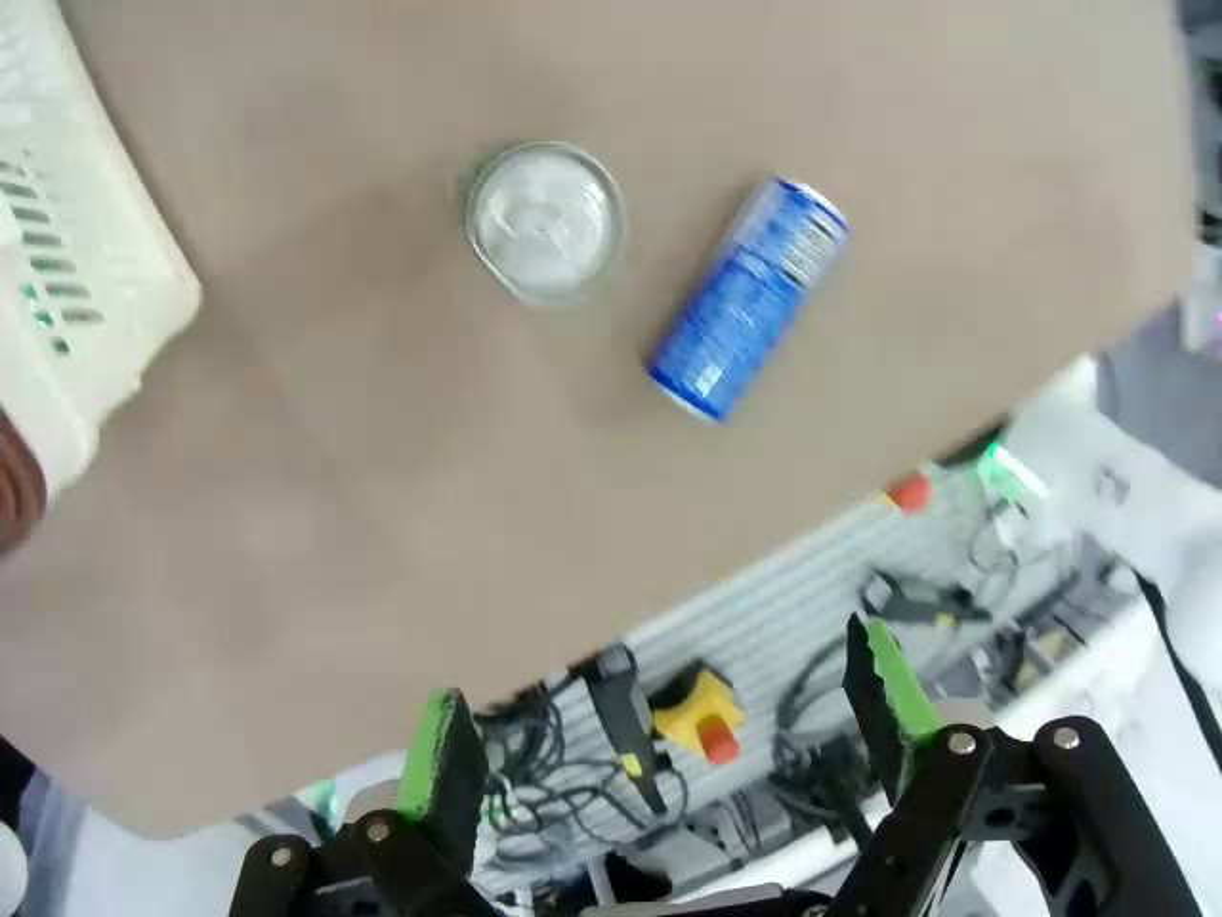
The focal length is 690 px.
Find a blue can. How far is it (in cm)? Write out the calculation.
Position in the image: (745, 298)
Opposite edges: (707, 271), (792, 326)
Size in pixels = sqrt((792 - 707)^2 + (326 - 271)^2) = 101 px
Physical size ≈ 5.5 cm
Distance from the camera = focal length * physical size / size in pixels = 690 * 5.5 / 101 = 37.6 cm
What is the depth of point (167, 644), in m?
0.391
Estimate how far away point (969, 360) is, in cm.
47.3
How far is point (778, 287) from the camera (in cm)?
34.5
